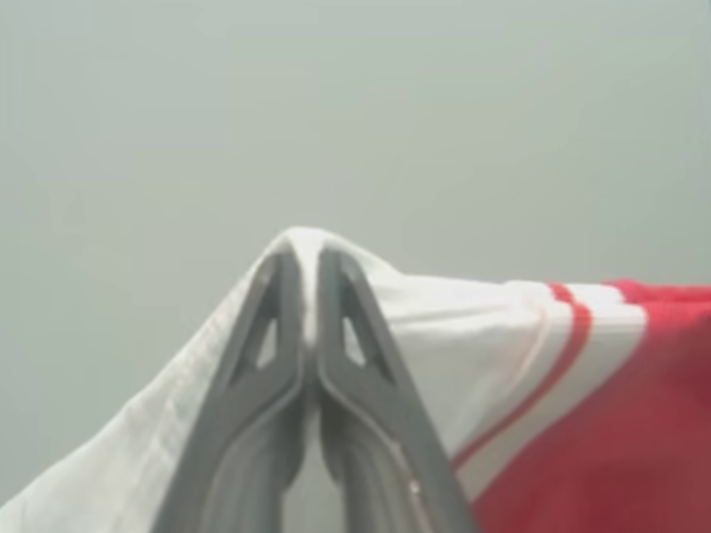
1. How far is the spot at pixel (x=622, y=213) from me, looking through this camera? Report lengths in m.
0.524
2. How far is the spot at pixel (x=98, y=273) from me, looking through this camera? Report lengths in m.
0.470
3. How far is the spot at pixel (x=692, y=59) from me, looking through this camera? Report lengths in m.
0.534
4. How far is the spot at pixel (x=177, y=171) from me, looking through this camera? Report lengths in m.
0.468
5. How far is the spot at pixel (x=529, y=175) from me, looking through this camera? Report lengths in m.
0.504
6. How far is the spot at pixel (x=181, y=29) from me, looking through this camera? Report lengths in m.
0.455
7. From this vantage point, how far off is the spot at pixel (x=202, y=57)? Report lengths in m.
0.460
